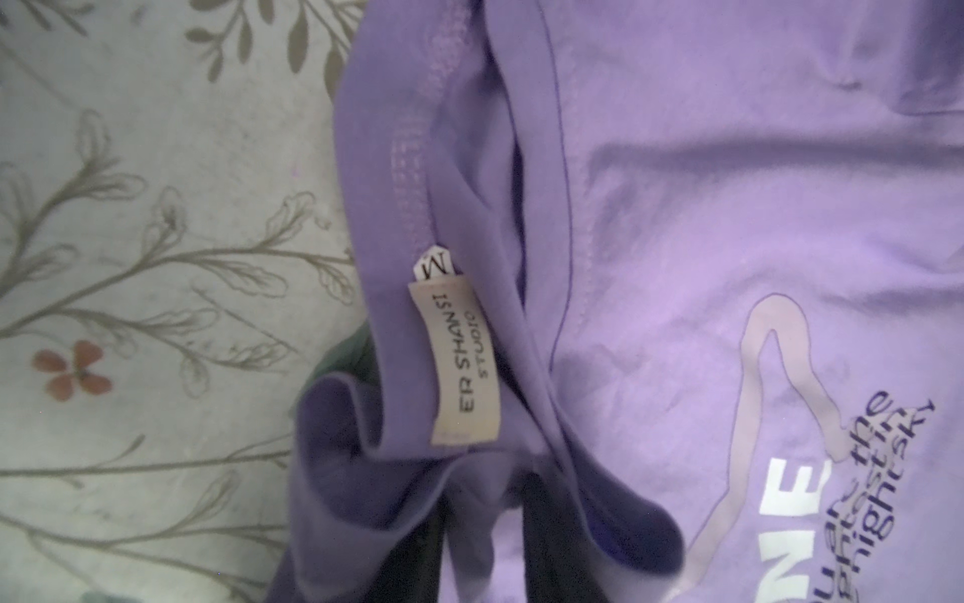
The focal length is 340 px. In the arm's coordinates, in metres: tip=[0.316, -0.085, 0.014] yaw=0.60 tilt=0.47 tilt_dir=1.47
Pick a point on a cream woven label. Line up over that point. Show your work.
Cream woven label: at (470, 413)
Going straight down, the gripper lands at: (479, 496)
Offset right in the picture ~ -0.007 m
Offset up in the picture ~ 0.030 m
Picture right, in the arm's axes = (cos(yaw), sin(yaw)) = (cos(0.60), sin(0.60)) = (0.825, 0.565)
Picture up, in the arm's axes = (-sin(yaw), cos(yaw)) = (-0.565, 0.825)
Move = offset right * picture right + offset up * picture up = -0.007 * (0.825, 0.565) + 0.030 * (-0.565, 0.825) = (-0.023, 0.021) m
Target = tip + move = (0.316, -0.085) + (-0.023, 0.021) = (0.293, -0.064) m
Length of the move = sqrt((-0.023)**2 + 0.021**2) = 0.031 m
Lined up to begin with (within 0.02 m)? 0.031 >= 0.02, so no
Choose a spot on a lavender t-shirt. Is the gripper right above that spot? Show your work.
Lavender t-shirt: at (681, 177)
Going straight down, the gripper lands at: (479, 496)
Offset right in the picture ~ 0.057 m
Offset up in the picture ~ 0.083 m
Picture right, in the arm's axes = (cos(yaw), sin(yaw)) = (cos(0.60), sin(0.60)) = (0.825, 0.565)
Picture up, in the arm's axes = (-sin(yaw), cos(yaw)) = (-0.565, 0.825)
Move = offset right * picture right + offset up * picture up = 0.057 * (0.825, 0.565) + 0.083 * (-0.565, 0.825) = (0.000, 0.101) m
Target = tip + move = (0.316, -0.085) + (0.000, 0.101) = (0.316, 0.016) m
Length of the move = sqrt(0.000**2 + 0.101**2) = 0.101 m
Lined up (within 0.02 m)? 0.101 >= 0.02, so no
